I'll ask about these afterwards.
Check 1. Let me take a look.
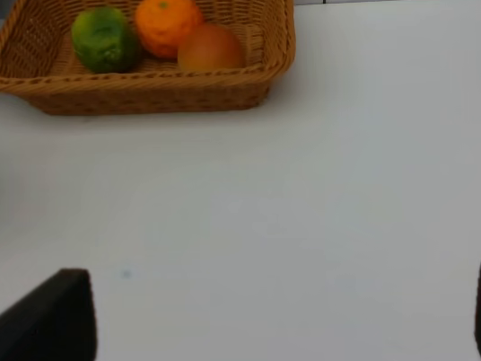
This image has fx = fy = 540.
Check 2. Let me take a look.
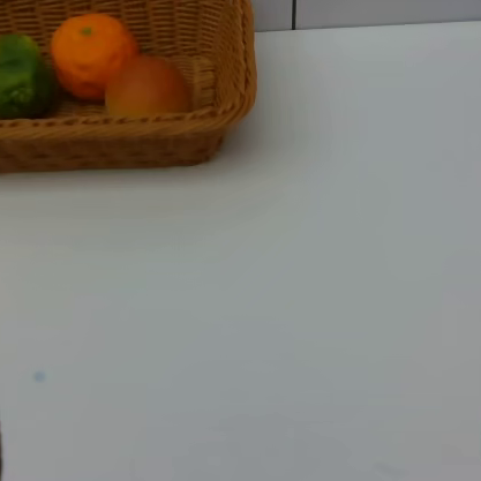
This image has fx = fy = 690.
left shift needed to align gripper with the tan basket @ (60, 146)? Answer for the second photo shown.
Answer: yes
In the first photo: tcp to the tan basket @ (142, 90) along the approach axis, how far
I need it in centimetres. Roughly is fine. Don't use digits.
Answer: thirty-eight centimetres
